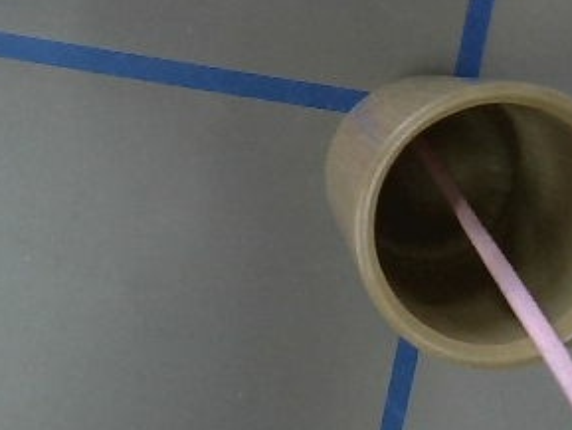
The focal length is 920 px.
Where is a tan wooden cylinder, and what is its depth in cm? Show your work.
Location: (359, 197)
Edges: (473, 366), (494, 83)
Apparent size = sqrt((494 - 473)^2 + (366 - 83)^2) = 284 px
Physical size: about 8.1 cm
Distance = focal length * physical size / apparent size = 920 * 8.1 / 284 = 26.2 cm
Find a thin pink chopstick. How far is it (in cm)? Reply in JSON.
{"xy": [559, 347], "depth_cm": 25.7}
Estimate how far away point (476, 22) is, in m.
0.37
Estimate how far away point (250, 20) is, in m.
0.37
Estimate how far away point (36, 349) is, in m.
0.40
